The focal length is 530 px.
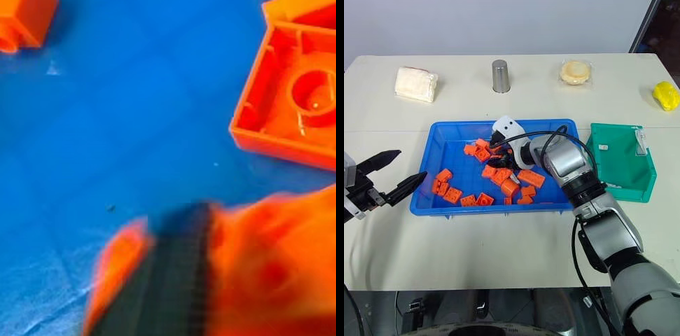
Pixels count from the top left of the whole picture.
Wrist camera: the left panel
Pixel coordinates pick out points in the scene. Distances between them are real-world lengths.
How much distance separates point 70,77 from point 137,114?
0.028 meters

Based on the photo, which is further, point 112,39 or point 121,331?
point 112,39

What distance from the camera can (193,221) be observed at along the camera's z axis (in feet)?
0.331

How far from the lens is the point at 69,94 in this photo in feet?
0.528

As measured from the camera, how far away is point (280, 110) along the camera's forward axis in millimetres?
128

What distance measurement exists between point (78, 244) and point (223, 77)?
59 mm

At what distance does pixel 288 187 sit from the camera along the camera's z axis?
0.126 meters

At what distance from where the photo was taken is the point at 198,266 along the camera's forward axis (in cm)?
8.7

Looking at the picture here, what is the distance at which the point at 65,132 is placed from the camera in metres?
0.155

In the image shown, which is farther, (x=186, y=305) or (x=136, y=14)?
(x=136, y=14)

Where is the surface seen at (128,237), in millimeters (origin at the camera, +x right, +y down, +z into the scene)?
(-9, 17, 132)

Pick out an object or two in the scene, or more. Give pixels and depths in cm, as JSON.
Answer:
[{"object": "orange block", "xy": [308, 262], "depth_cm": 9.8}]

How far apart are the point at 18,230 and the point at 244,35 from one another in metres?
0.082

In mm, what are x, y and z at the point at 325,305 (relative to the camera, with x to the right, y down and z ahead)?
(28, 25, 92)

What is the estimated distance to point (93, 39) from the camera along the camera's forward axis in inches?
6.59

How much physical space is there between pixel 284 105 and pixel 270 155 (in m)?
0.013

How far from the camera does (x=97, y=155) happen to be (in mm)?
149

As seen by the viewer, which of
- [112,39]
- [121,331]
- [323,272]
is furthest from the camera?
[112,39]
